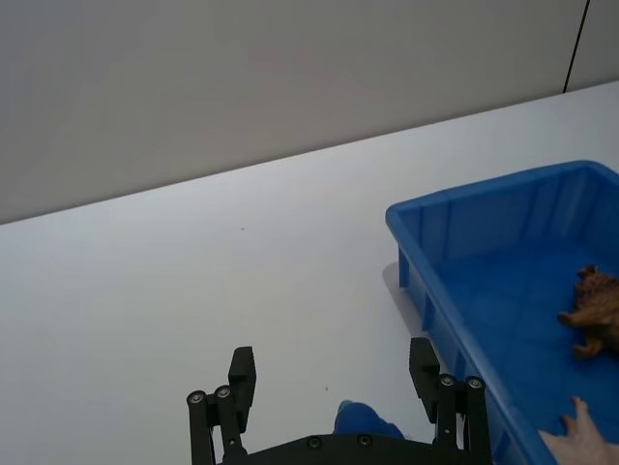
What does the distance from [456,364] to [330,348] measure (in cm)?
9.3

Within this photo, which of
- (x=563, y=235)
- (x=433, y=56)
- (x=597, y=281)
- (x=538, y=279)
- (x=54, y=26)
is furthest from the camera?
(x=433, y=56)

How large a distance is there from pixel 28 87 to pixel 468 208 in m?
0.469

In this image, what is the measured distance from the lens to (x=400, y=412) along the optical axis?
243 millimetres

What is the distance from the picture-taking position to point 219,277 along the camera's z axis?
0.354m

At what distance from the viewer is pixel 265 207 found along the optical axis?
427 millimetres

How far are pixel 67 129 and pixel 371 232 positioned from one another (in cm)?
37.6

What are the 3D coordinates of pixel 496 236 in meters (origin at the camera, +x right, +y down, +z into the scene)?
(0.157, 0.009, 0.321)

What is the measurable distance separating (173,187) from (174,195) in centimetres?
1.7

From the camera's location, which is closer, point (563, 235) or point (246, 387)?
point (246, 387)

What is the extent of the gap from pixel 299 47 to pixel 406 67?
5.72 inches

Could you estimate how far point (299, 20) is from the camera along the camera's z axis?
43.7 cm

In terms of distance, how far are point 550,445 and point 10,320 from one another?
16.54 inches

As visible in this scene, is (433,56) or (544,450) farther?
(433,56)

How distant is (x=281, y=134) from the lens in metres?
0.511

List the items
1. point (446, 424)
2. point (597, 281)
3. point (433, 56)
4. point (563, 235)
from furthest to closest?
point (433, 56), point (563, 235), point (597, 281), point (446, 424)

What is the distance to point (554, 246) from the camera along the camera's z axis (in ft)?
1.059

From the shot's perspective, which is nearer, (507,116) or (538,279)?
(538,279)

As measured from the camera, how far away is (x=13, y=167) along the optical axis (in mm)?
459

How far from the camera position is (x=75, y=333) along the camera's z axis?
32.1cm

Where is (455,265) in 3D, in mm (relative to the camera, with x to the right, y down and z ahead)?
(121, 33, 319)

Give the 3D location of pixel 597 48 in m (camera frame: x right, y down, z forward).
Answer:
(0.410, -0.254, 0.541)

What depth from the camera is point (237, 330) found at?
0.307 m
